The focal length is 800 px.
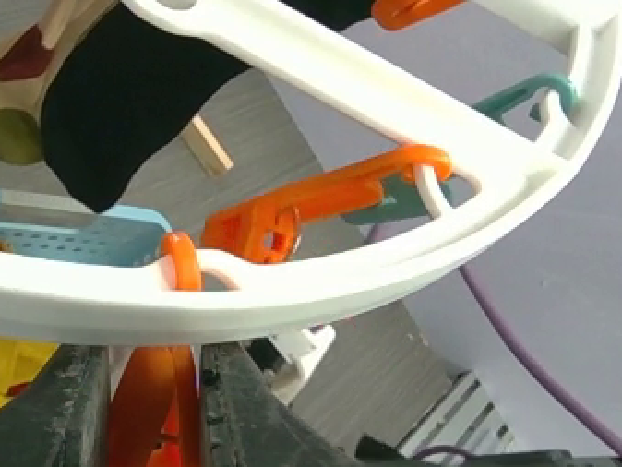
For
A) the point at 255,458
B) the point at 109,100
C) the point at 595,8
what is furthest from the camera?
the point at 109,100

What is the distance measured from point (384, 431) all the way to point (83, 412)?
2.517 feet

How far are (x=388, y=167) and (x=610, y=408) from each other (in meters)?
0.80

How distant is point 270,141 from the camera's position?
2.920 feet

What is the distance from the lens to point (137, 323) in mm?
110

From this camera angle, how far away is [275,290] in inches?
4.82

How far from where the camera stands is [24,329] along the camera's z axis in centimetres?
10.4

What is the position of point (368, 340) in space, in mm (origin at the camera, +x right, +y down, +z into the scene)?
(56, 115, 875)

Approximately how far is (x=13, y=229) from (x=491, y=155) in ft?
1.52

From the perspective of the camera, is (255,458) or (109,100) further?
(109,100)

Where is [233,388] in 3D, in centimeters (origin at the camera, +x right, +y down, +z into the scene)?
(-1.1, 2.1, 10.7)

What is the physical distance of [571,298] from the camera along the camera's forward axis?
34.03 inches

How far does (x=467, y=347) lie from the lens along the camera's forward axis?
0.96 m

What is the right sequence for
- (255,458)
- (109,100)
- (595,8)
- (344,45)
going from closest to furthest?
(255,458)
(344,45)
(595,8)
(109,100)

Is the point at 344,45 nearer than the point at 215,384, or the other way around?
the point at 215,384

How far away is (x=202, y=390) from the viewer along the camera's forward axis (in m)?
0.11

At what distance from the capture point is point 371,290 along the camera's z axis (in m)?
0.14

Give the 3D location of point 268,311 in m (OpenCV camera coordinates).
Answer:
(-0.007, 0.012, 0.121)

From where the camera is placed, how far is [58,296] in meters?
0.10

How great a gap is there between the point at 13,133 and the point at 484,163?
1.161 feet

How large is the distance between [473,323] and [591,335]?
12.3 cm

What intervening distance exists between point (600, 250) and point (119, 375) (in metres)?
0.77
